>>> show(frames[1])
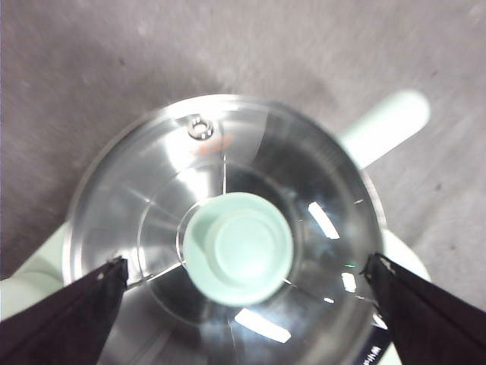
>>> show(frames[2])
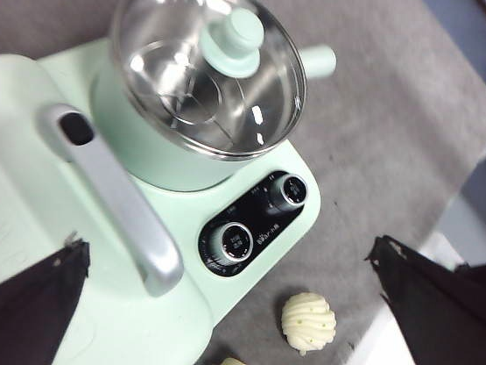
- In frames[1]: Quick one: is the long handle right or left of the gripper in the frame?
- right
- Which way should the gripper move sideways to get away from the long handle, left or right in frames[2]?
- right
